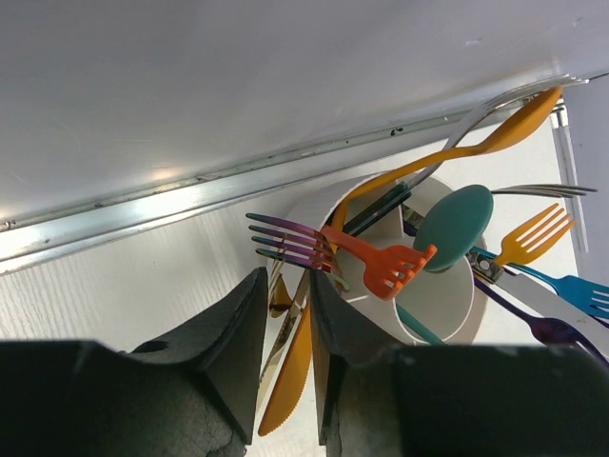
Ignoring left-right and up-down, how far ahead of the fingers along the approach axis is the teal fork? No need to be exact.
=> Around 0.05m to go.
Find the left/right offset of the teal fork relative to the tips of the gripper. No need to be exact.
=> 0.19m to the right, approximately.
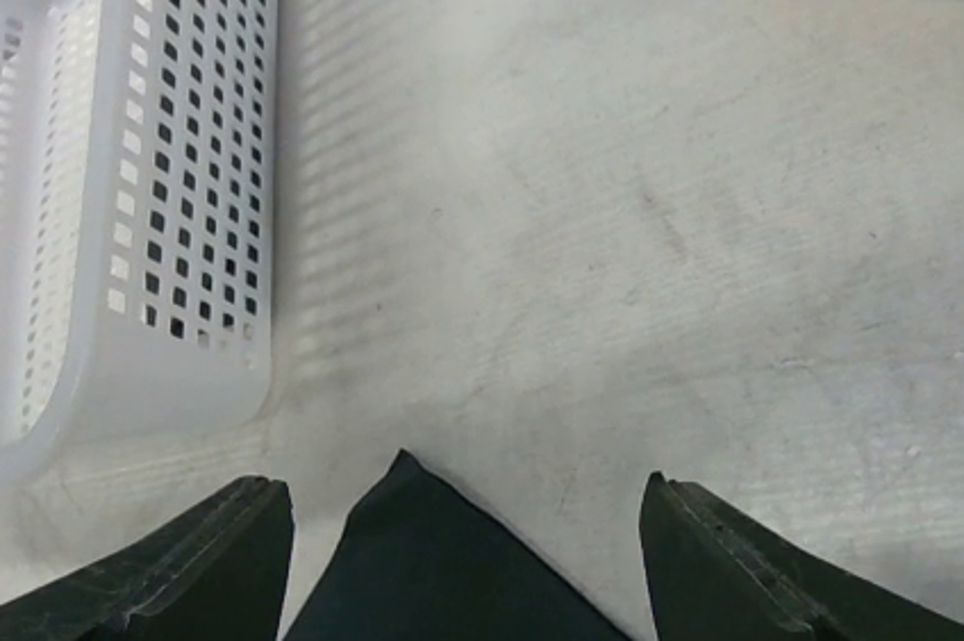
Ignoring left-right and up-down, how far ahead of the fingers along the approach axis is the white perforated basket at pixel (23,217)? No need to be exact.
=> Around 0.29m to go.
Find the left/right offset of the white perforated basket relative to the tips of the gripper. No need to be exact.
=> 0.23m to the left, approximately.
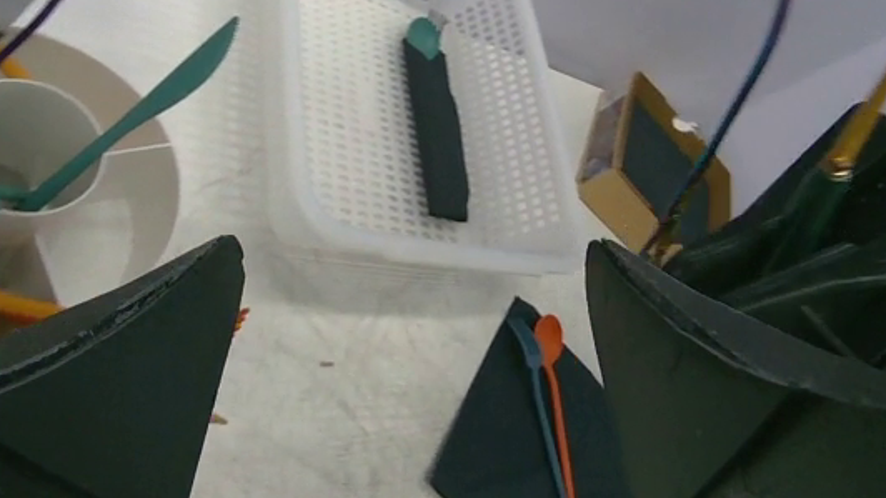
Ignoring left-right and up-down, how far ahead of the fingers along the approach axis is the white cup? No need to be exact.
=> Around 0.12m to go.
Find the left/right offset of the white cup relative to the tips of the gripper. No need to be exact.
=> 0.19m to the left, approximately.
